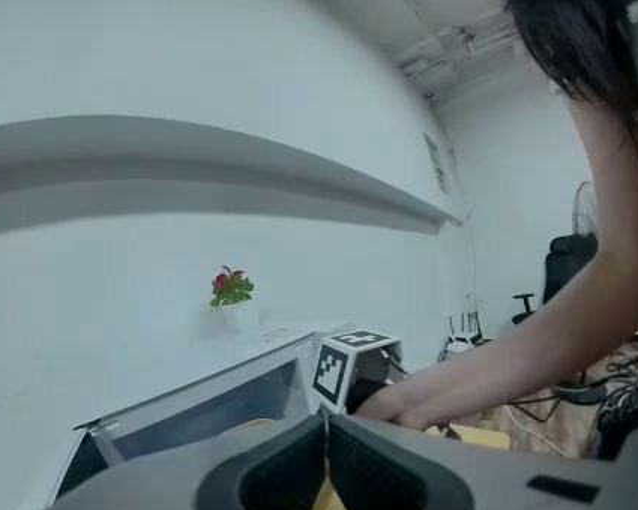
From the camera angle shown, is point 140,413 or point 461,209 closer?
point 140,413

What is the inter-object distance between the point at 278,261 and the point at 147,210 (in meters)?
0.41

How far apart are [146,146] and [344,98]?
890mm

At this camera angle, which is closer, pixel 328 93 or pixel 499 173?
pixel 328 93

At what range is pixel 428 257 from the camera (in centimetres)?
171.6

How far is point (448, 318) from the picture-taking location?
1.84 meters

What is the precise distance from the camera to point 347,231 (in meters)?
1.04

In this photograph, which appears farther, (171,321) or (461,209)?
(461,209)

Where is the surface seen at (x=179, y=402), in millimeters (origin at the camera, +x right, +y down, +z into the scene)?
(-168, 167, 205)

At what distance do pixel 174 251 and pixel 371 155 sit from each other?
0.91 metres

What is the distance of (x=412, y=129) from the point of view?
65.03 inches

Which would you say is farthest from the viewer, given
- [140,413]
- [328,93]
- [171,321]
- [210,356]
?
[328,93]

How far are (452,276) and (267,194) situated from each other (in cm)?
196.5

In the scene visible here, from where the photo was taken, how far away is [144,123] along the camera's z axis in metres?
0.41

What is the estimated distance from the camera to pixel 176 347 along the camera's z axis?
0.46 metres

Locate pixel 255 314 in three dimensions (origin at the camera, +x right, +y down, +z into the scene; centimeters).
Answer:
(-15.1, 13.8, 51.5)

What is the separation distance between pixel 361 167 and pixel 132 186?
2.614ft

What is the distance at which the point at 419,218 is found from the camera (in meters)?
1.72

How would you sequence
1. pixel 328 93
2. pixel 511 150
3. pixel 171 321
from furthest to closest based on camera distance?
pixel 511 150 → pixel 328 93 → pixel 171 321

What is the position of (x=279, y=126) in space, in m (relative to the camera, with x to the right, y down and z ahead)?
(-0.116, -0.393, 0.661)

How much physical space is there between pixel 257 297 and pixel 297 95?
0.73 metres

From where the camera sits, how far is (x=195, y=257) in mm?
562

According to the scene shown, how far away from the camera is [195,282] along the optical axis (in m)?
0.55
